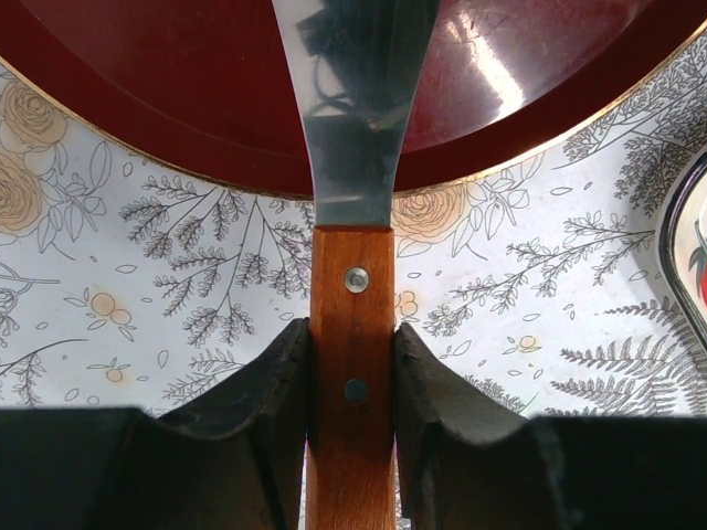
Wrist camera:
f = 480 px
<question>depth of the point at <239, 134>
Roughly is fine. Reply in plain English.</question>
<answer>The point at <239, 134> has a depth from the camera of 189 millimeters.</answer>
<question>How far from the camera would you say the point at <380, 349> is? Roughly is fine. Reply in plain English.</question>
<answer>From the lens, the point at <380, 349> is about 126 millimeters away.</answer>
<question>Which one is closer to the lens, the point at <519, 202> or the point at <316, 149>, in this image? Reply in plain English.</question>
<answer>Depth-wise, of the point at <519, 202> and the point at <316, 149>, the nearer is the point at <316, 149>.</answer>
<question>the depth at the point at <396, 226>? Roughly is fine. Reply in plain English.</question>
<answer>The point at <396, 226> sits 208 millimeters from the camera.</answer>
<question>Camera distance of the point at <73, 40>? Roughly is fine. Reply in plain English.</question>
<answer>The point at <73, 40> is at a depth of 173 millimeters.</answer>
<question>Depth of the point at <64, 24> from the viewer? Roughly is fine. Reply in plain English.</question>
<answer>In this image, the depth of the point at <64, 24> is roughly 171 millimeters.</answer>
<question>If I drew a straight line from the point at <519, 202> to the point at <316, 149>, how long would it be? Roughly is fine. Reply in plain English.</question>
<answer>Straight-line distance, the point at <519, 202> to the point at <316, 149>: 113 millimeters.</answer>
